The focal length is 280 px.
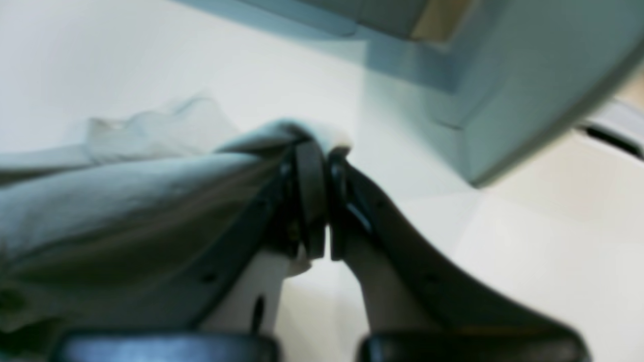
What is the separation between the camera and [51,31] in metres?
0.320

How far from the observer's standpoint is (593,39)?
23.8 cm

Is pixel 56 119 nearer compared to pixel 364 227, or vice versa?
pixel 364 227

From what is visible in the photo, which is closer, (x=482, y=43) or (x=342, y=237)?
(x=342, y=237)

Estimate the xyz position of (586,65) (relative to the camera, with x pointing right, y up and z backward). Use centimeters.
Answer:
(23.2, 10.1, -24.0)

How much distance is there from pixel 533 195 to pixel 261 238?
0.446 m

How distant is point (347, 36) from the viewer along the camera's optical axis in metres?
0.469

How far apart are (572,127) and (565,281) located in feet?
0.628

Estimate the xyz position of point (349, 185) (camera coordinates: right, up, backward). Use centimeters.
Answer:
(0.9, -0.1, -9.3)

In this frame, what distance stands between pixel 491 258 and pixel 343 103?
0.866 feet

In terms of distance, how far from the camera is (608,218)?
1.332 ft

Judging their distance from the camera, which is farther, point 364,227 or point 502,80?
point 502,80

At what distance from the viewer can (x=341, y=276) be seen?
0.264 metres

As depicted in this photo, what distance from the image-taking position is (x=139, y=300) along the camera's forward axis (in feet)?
0.171

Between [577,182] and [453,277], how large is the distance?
1.729 feet

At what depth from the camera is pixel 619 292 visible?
33.9cm

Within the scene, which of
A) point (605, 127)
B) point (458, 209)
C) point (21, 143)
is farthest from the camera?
point (605, 127)

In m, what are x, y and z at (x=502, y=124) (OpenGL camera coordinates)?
(0.215, 0.068, -0.331)

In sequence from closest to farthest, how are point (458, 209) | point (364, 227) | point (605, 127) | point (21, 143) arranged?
point (364, 227), point (21, 143), point (458, 209), point (605, 127)

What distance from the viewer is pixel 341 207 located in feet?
0.306

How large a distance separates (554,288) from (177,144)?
43.8 cm

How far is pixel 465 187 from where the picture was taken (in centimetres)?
36.3

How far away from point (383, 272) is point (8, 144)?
0.350 metres
